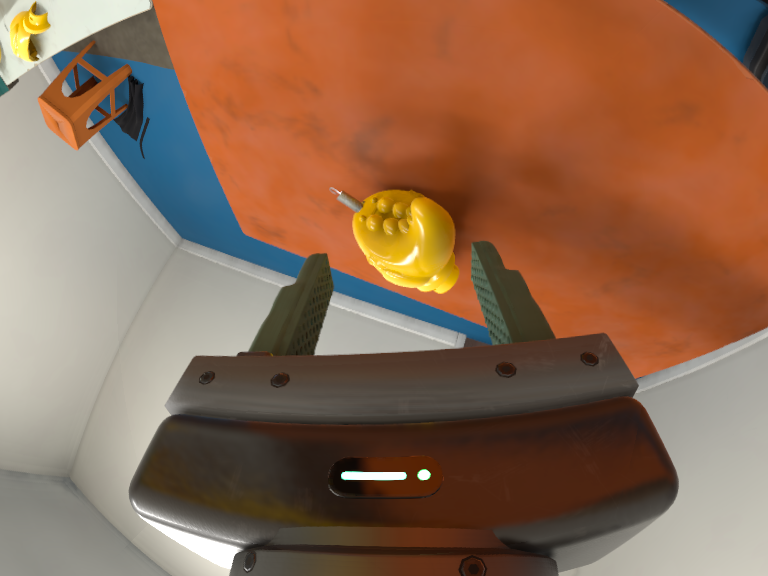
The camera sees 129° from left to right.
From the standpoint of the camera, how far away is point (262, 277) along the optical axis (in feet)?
8.213

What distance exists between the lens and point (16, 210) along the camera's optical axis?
3.742 feet

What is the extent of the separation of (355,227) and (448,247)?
5.3cm

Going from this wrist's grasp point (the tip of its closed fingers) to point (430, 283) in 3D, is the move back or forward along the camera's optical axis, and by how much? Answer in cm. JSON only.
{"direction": "forward", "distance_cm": 4.6}

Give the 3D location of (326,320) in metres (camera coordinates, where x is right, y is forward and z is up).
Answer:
(-0.400, 2.339, -0.226)

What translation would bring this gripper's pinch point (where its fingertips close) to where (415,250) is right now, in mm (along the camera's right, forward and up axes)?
(7, 0, 7)

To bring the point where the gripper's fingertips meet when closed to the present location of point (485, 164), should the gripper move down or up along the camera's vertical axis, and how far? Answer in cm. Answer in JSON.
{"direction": "up", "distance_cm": 5.1}

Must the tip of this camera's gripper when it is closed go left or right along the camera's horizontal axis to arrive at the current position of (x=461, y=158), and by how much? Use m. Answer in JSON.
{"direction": "right", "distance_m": 0.031}

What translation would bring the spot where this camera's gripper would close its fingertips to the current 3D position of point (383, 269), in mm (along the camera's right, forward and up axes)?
(-8, 22, -1)

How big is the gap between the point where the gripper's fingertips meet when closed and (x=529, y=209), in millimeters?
79

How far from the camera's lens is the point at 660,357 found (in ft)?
0.784

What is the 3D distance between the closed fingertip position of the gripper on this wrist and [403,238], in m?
0.014

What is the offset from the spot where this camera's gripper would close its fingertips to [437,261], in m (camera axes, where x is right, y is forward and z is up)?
(0.019, 0.008, 0.002)

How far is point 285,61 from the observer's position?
5.45 inches

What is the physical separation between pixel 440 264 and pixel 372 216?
4.4 cm

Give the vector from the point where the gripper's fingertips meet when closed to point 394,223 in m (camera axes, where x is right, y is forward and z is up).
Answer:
(-0.003, 0.008, 0.022)

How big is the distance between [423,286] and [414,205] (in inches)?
3.12

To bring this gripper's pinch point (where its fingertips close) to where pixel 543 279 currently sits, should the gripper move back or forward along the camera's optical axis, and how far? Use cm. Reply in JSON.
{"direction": "forward", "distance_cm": 5.7}

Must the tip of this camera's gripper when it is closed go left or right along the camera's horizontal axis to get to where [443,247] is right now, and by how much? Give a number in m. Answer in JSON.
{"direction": "right", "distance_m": 0.021}

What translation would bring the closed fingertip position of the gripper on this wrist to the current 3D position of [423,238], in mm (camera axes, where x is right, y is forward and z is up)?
(10, -9, 12)
